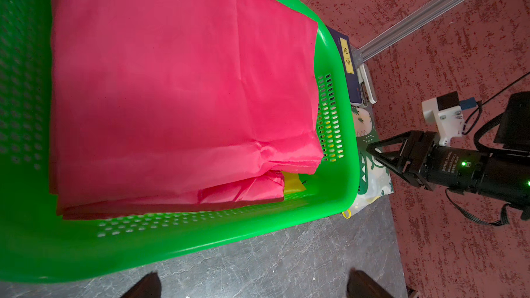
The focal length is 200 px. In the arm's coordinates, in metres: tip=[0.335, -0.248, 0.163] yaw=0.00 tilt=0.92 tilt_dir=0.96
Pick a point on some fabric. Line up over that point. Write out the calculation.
Fabric: pixel (178, 92)
Going straight down, the gripper lands at: (170, 248)
Error right in the picture: about -0.029 m, after correcting for the viewing angle (in raw pixels, the point is right of the landing spot)
Error up in the picture: about 0.122 m
Picture right, in the arm's axes = (cos(yaw), sin(yaw)) = (cos(0.00), sin(0.00)) = (1.000, 0.000)
Picture up, in the arm's axes = (-sin(yaw), cos(yaw)) = (0.000, 1.000)
Move = error right * picture right + error up * picture up = -0.029 * (1.000, 0.000) + 0.122 * (0.000, 1.000) = (-0.029, 0.122) m
Target = tip + move = (0.335, -0.248) + (-0.029, 0.122) = (0.306, -0.126) m
Length of the move = sqrt((-0.029)^2 + 0.122^2) = 0.125 m
Lined up to begin with (within 0.02 m)? 0.125 >= 0.02, so no
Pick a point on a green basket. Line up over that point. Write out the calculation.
Green basket: pixel (32, 247)
Going straight down, the gripper lands at: (170, 248)
Error right in the picture: about -0.089 m
Error up in the picture: about 0.015 m
Picture right, in the arm's axes = (cos(yaw), sin(yaw)) = (cos(0.00), sin(0.00)) = (1.000, 0.000)
Picture up, in the arm's axes = (-sin(yaw), cos(yaw)) = (0.000, 1.000)
Move = error right * picture right + error up * picture up = -0.089 * (1.000, 0.000) + 0.015 * (0.000, 1.000) = (-0.089, 0.015) m
Target = tip + move = (0.335, -0.248) + (-0.089, 0.015) = (0.246, -0.233) m
Length of the move = sqrt((-0.089)^2 + 0.015^2) = 0.090 m
Lined up to begin with (within 0.02 m)? 0.090 >= 0.02, so no
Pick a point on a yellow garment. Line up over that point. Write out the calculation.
Yellow garment: pixel (294, 187)
Going straight down, the gripper lands at: (170, 248)
Error right in the picture: about 0.160 m
Error up in the picture: about 0.074 m
Picture right, in the arm's axes = (cos(yaw), sin(yaw)) = (cos(0.00), sin(0.00)) = (1.000, 0.000)
Picture up, in the arm's axes = (-sin(yaw), cos(yaw)) = (0.000, 1.000)
Move = error right * picture right + error up * picture up = 0.160 * (1.000, 0.000) + 0.074 * (0.000, 1.000) = (0.160, 0.074) m
Target = tip + move = (0.335, -0.248) + (0.160, 0.074) = (0.495, -0.174) m
Length of the move = sqrt(0.160^2 + 0.074^2) = 0.176 m
Lined up to begin with (within 0.02 m)? 0.176 >= 0.02, so no
